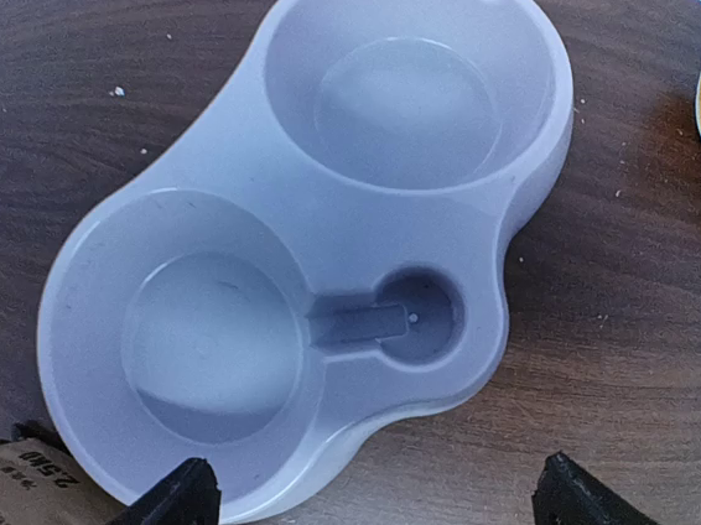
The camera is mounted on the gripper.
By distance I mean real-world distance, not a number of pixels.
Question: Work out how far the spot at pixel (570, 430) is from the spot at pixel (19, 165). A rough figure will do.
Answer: About 371 mm.

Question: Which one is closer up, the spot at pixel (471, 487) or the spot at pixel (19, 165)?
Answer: Going with the spot at pixel (471, 487).

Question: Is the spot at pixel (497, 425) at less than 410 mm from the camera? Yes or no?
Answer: yes

